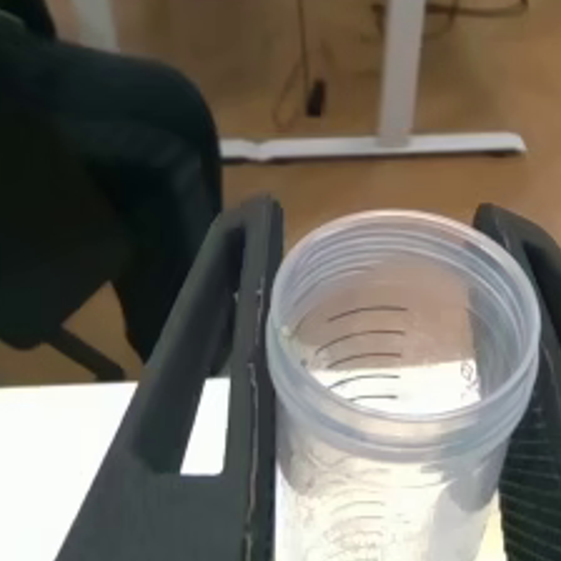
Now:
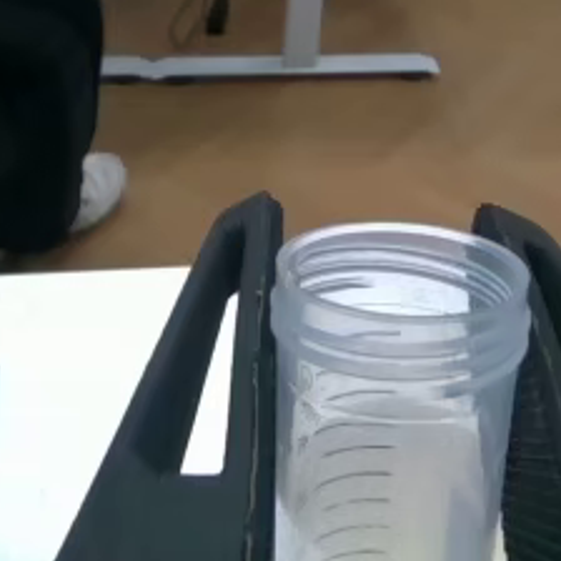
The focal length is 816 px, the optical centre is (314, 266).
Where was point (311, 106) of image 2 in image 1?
[405, 184]
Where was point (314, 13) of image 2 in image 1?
[408, 95]
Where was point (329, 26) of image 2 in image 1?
[422, 106]
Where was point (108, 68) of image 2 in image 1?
[222, 151]
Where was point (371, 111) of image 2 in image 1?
[462, 188]
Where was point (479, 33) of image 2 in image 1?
out of view
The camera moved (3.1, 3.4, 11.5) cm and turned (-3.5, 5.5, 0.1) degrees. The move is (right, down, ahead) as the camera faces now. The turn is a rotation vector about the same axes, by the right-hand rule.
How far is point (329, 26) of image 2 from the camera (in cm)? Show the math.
Match in image 1: (422, 106)
Lens distortion: small
Corrected for the turn = (422, 106) rotated by (3.5, -5.5, -0.1) degrees = (344, 55)
Parallax in y = 55 − 26 = 29 px
Pixels from centre = 55 − 266 = -211 px
Depth = (focal length × move down − pixels from centre × move ahead) / parallax = (816 × 3.4 − (-211) × 11.5) / 29 = (2774.4 − (-2426.5)) / 29 = 5200.9 / 29 = 179.3 cm
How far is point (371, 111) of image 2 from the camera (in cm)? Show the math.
Match in image 1: (462, 188)
Lens distortion: small
Corrected for the turn = (462, 188) rotated by (3.5, -5.5, -0.1) degrees = (383, 138)
Parallax in y = 138 − 111 = 27 px
Pixels from centre = 138 − 266 = -128 px
Depth = (focal length × move down − pixels from centre × move ahead) / parallax = (816 × 3.4 − (-128) × 11.5) / 27 = (2774.4 − (-1472)) / 27 = 4246.4 / 27 = 157.3 cm
